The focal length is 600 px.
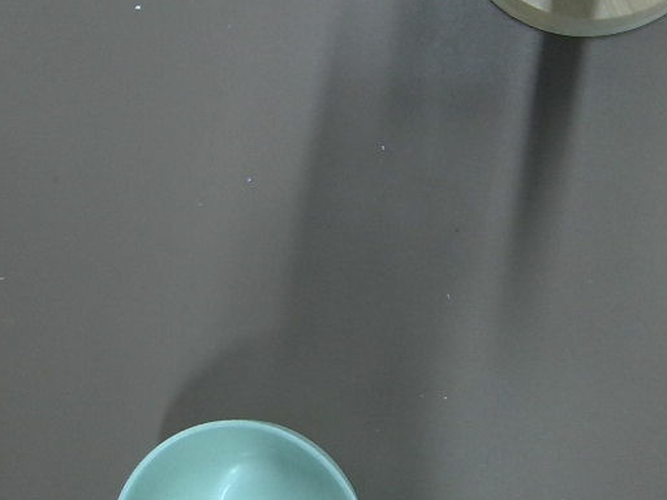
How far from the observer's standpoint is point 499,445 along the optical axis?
0.337 metres

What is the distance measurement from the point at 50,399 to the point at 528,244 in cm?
30.7

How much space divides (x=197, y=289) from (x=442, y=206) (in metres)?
0.156

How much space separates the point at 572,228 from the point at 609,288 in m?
0.039

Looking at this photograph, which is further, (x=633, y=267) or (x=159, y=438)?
(x=159, y=438)

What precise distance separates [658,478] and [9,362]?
0.391 metres

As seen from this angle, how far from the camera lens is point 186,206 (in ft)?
1.229

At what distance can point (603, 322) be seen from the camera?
0.333 meters

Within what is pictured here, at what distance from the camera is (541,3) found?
1.110 feet

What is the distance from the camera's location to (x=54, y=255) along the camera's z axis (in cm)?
38.6

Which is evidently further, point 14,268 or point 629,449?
point 14,268

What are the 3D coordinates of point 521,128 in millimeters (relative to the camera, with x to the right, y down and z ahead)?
(109, -71, 347)

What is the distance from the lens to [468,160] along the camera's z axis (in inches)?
13.78

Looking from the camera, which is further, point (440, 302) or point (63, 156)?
point (63, 156)

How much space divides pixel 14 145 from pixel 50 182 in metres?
0.036

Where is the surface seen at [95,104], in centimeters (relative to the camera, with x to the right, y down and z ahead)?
(-15.2, -9.3, 38.8)

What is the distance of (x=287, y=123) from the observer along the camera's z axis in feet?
1.208

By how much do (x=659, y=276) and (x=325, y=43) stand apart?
236mm

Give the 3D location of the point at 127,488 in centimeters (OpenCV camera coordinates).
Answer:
(-10.6, 12.2, 31.0)

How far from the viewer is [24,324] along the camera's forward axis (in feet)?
1.267

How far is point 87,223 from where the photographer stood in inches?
15.11
